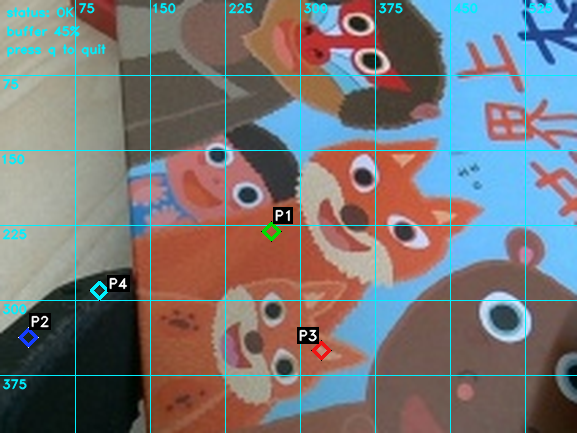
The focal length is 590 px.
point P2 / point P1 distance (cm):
3.8
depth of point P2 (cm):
7.0
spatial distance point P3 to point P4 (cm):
3.2
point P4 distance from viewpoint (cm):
8.2
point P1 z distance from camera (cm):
9.3
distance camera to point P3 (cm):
8.5
